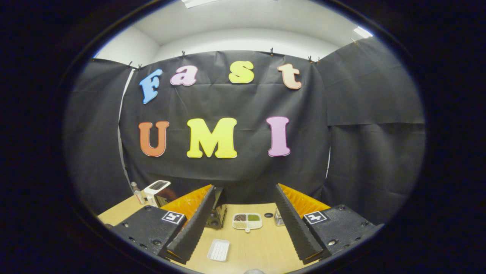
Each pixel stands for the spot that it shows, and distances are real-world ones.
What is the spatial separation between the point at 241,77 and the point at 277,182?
923 millimetres

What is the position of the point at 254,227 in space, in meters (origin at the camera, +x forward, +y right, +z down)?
(0.462, 0.038, 0.523)

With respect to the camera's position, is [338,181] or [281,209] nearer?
[281,209]

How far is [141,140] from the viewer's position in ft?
2.407

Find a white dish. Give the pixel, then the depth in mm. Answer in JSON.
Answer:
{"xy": [247, 221], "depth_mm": 519}

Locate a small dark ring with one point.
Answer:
(269, 215)

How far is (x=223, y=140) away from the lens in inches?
32.15

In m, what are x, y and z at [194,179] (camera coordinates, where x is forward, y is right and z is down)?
(0.774, -0.371, 0.334)

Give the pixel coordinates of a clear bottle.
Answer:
[138, 193]

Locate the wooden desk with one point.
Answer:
[258,247]

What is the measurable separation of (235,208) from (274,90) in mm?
988

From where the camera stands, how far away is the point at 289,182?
811 mm

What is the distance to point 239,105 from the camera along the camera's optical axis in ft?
2.714

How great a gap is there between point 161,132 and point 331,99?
135.7 cm

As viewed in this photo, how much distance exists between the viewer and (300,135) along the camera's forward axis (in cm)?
82.3

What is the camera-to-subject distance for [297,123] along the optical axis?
0.812 metres

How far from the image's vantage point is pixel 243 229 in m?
0.450

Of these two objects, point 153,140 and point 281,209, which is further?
point 153,140

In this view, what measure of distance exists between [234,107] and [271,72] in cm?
45.6

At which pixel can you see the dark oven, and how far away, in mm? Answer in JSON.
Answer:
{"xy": [217, 213], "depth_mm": 434}

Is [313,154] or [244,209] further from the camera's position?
[313,154]

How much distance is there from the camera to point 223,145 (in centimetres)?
81.4

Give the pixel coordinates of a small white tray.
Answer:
(219, 250)
